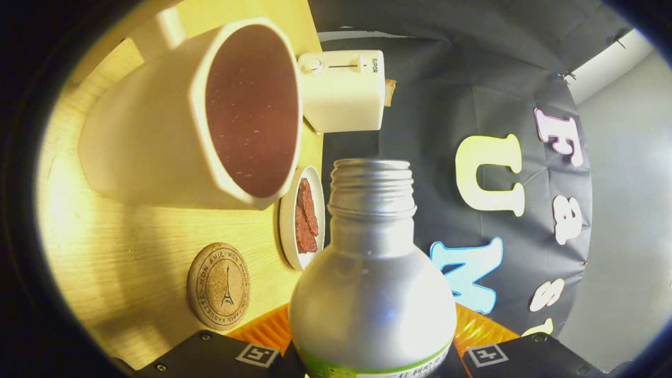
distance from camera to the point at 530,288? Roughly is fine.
about 61 centimetres
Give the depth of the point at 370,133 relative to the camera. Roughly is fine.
about 72 centimetres
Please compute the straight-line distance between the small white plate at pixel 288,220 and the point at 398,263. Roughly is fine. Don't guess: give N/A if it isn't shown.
about 27 centimetres
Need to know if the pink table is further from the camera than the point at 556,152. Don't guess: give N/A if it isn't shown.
N/A
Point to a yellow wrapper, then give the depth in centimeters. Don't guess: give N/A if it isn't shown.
N/A
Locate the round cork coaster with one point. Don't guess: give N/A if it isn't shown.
218,285
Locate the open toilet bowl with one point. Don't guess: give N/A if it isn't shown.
N/A
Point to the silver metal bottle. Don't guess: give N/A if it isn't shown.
372,294
